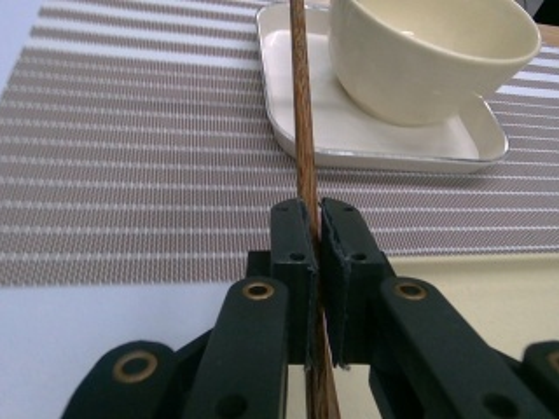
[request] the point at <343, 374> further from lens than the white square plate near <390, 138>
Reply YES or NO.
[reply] NO
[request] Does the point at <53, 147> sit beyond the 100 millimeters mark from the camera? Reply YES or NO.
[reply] YES
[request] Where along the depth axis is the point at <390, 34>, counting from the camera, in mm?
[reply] The range from the camera to the point at <390, 34> is 180 millimeters.
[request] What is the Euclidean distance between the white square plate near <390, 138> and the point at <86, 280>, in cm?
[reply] The direct distance between the white square plate near <390, 138> and the point at <86, 280> works out to 18.4 centimeters.
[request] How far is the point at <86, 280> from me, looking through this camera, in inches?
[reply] Seen from the camera, the point at <86, 280> lies at a depth of 5.9 inches.
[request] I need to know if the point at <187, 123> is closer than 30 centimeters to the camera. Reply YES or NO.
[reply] YES
